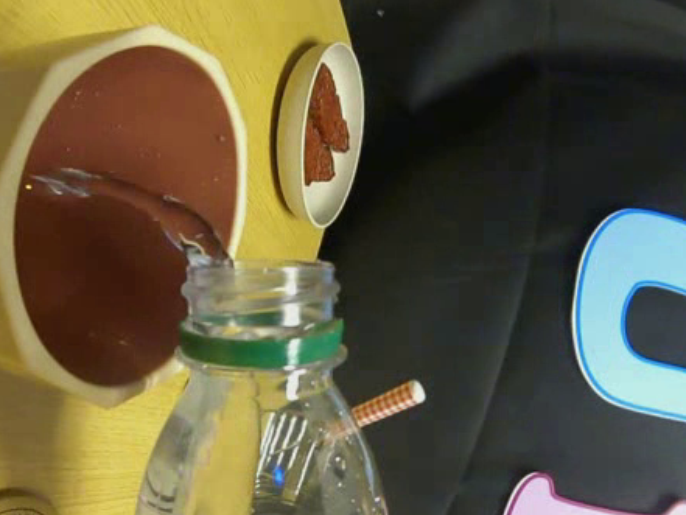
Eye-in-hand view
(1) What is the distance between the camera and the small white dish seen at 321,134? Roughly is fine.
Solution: The estimated depth of the small white dish seen at 321,134 from the camera is 21 in.
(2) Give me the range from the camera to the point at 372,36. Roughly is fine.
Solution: The range from the camera to the point at 372,36 is 34 in.
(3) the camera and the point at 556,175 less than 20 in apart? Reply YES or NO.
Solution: NO
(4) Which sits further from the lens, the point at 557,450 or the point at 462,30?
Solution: Comparing the point at 462,30 with the point at 557,450, the object at greater depth is the point at 462,30.
